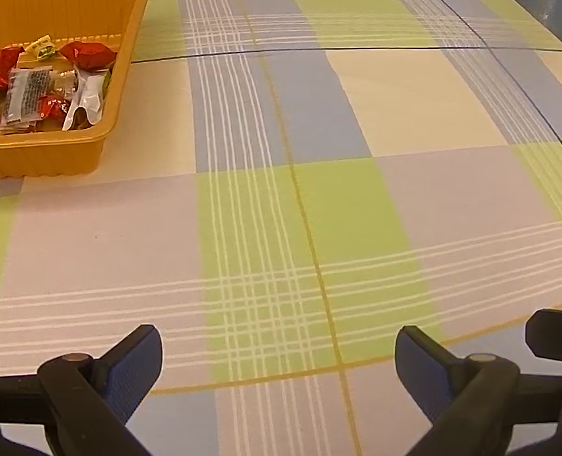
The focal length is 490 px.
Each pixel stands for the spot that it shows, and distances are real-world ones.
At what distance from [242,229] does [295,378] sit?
118 millimetres

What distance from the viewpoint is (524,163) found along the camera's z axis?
0.419m

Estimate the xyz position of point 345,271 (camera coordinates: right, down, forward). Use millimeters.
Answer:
(44, 30, 334)

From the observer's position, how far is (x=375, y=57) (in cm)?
51.0

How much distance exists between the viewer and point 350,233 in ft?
1.164

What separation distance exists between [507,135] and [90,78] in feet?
1.331

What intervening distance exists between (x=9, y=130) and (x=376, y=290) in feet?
1.118

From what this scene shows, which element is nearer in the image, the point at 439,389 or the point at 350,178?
the point at 439,389

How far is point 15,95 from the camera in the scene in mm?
392

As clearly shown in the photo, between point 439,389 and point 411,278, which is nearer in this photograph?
point 439,389

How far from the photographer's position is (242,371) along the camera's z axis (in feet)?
0.931

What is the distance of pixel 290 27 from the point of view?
21.08 inches

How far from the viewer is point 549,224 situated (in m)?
0.373

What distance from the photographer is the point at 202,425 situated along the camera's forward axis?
26.0 centimetres

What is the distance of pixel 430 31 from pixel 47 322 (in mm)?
533

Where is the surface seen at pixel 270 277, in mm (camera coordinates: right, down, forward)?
(-7, 33, 327)

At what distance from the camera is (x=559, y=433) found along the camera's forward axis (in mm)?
64

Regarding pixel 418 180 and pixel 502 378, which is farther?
pixel 418 180

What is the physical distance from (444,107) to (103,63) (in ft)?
1.134

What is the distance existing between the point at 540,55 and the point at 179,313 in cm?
56.3

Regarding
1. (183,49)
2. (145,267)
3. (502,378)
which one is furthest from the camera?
(183,49)

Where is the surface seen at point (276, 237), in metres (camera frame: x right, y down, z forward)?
(-0.004, 0.007, 0.348)

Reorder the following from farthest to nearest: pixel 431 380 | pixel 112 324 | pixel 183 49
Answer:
pixel 183 49, pixel 112 324, pixel 431 380
